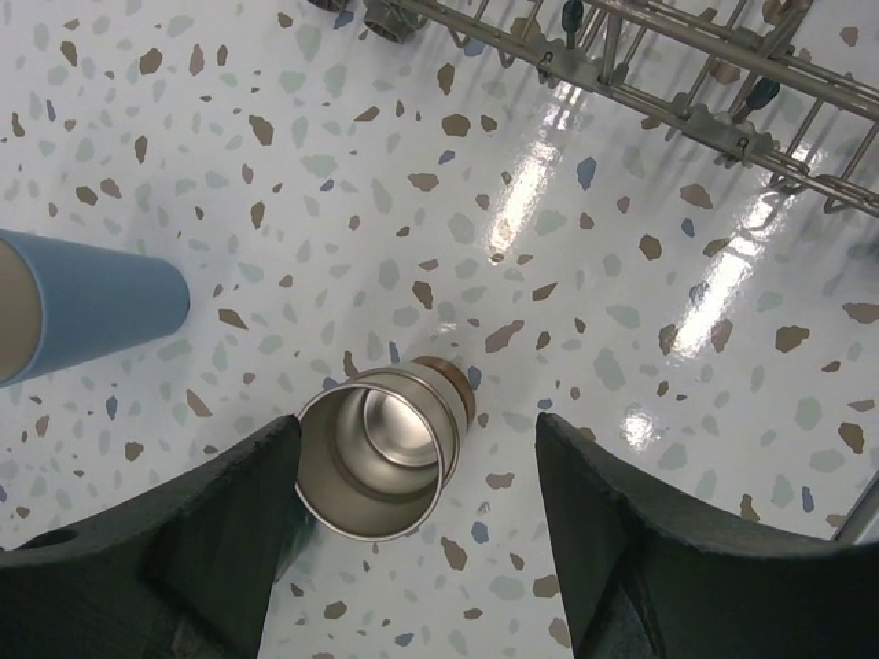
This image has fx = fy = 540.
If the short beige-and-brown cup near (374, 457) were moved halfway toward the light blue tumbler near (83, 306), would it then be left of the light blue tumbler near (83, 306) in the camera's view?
No.
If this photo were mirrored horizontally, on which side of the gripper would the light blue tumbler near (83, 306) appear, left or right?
Right.
